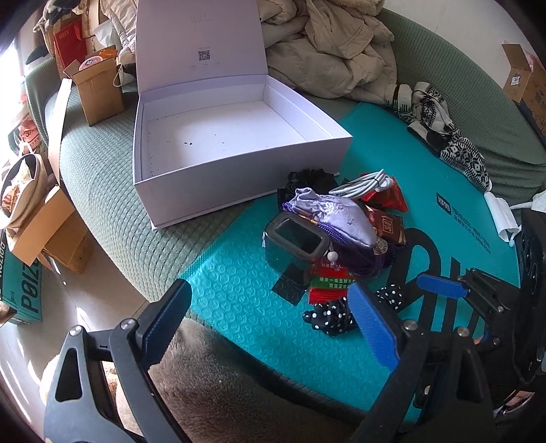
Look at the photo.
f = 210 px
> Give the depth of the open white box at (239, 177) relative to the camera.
21.9cm
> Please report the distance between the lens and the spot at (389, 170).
35.0cm
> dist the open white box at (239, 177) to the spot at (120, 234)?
17.7cm
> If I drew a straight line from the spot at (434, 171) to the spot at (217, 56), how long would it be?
56.8cm
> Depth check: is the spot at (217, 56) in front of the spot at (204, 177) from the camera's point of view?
No
